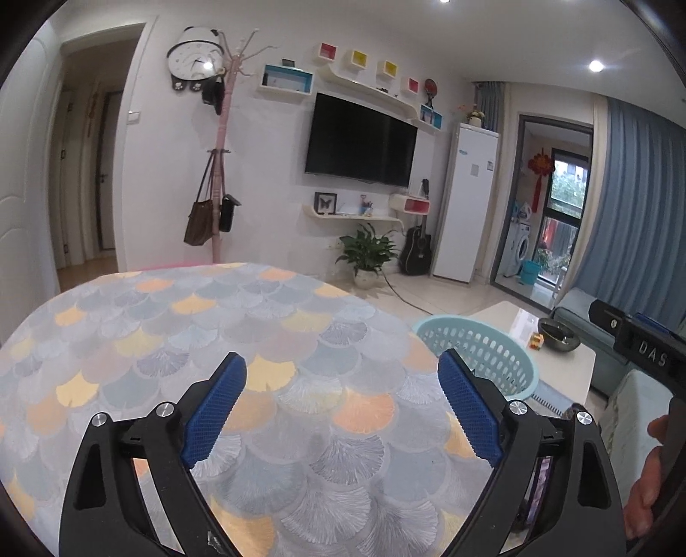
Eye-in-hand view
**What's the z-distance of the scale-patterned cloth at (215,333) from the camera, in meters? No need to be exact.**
About 0.25 meters.

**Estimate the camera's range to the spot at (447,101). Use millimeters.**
The spot at (447,101) sits about 2205 millimeters away.

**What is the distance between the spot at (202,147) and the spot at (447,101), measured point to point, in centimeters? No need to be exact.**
Estimated: 248 centimeters.

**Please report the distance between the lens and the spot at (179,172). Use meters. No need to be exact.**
The camera is 1.30 meters from the spot at (179,172).

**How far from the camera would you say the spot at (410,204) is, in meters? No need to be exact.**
It's roughly 2.32 meters from the lens.

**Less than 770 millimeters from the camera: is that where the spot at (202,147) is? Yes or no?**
no

